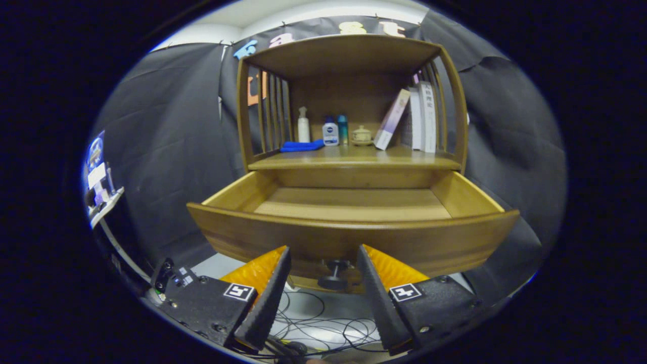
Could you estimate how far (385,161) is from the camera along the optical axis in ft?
1.12

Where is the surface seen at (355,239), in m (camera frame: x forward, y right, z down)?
(0.146, 0.026, 0.060)

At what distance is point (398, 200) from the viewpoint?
0.39m

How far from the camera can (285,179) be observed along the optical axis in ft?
1.68

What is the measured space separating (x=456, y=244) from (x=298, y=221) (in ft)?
0.60

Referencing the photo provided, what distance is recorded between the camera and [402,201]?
383mm

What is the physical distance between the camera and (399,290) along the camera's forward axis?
0.06m

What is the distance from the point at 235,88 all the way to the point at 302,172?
3.501 feet

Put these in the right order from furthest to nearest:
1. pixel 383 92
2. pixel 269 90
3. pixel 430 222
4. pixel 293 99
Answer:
pixel 293 99 → pixel 383 92 → pixel 269 90 → pixel 430 222

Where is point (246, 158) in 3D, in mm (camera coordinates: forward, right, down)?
(392, -217, -80)

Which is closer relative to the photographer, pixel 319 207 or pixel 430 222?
pixel 430 222

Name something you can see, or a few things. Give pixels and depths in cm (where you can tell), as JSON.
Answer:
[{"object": "small white bottle", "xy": [330, 132], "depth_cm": 61.3}, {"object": "folded blue cloth", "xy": [301, 145], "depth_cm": 55.5}, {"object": "countertop", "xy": [354, 159], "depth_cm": 37.0}, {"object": "dark round knob", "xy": [333, 275]}, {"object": "screen", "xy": [98, 177]}, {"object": "top shelf", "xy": [343, 52]}]

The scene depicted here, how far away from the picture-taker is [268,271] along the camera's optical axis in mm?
94

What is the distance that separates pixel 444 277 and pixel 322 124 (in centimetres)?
69.4

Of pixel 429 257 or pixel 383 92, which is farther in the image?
pixel 383 92

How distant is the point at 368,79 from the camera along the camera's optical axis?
527 mm

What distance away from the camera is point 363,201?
0.40 meters

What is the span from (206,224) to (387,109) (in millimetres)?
716
